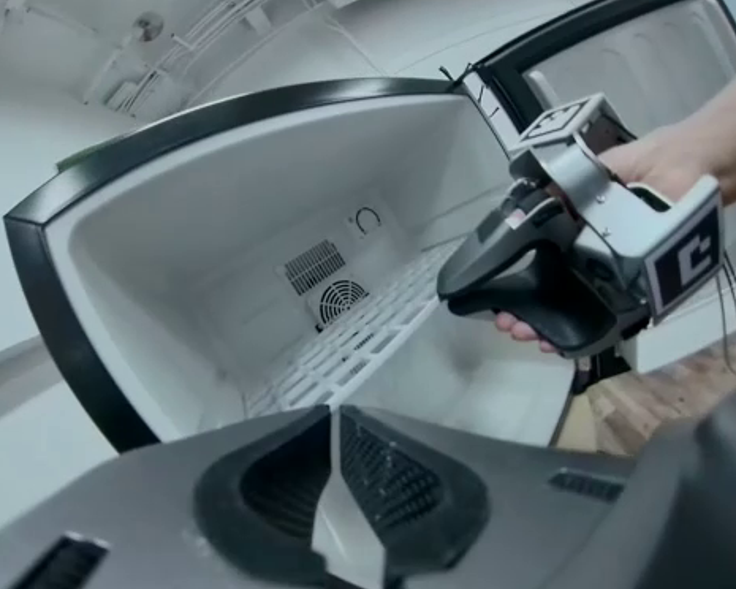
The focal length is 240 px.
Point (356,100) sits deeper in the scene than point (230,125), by 1.8 inches.
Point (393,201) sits 15.2 inches from the camera.
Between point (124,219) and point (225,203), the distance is 2.7 inches.
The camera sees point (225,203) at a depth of 5.4 inches.
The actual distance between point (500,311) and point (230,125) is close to 8.1 inches.
